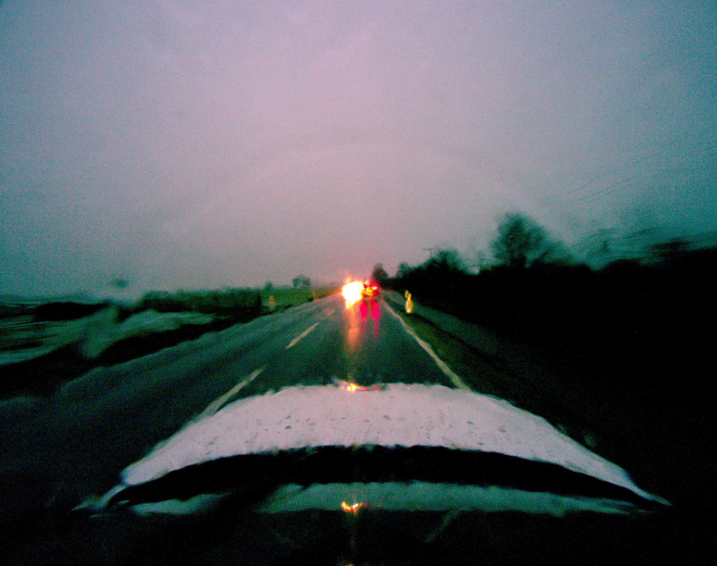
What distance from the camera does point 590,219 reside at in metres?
7.84

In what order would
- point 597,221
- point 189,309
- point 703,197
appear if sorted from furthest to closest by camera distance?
point 189,309, point 597,221, point 703,197

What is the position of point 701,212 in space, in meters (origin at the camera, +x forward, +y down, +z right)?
(5.17, -1.30, 6.53)

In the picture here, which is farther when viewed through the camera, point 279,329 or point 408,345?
point 279,329

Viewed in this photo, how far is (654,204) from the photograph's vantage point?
5.66m

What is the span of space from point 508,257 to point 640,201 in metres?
13.6

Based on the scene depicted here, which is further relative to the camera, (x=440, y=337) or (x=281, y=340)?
(x=440, y=337)

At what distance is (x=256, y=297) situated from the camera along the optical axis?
24657 mm

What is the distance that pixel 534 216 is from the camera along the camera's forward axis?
1713 cm

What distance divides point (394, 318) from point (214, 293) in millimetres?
12188

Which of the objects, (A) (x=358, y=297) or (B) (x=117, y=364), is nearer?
(B) (x=117, y=364)

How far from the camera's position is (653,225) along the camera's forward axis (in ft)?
18.7

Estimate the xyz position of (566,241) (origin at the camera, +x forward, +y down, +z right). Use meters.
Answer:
(8.29, -1.23, 6.28)

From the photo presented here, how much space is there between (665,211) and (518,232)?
37.4 ft

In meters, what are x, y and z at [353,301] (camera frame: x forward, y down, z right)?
(24.40, 1.84, -0.88)

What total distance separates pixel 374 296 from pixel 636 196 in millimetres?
19614

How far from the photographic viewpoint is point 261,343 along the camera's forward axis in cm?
716

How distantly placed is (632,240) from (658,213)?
63 centimetres

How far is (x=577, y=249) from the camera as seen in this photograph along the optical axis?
836 centimetres

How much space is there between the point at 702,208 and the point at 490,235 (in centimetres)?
1513

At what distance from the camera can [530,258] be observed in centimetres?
1919

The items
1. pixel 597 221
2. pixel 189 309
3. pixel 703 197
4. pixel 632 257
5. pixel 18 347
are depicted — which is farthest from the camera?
pixel 189 309

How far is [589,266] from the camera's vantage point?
7.79 meters
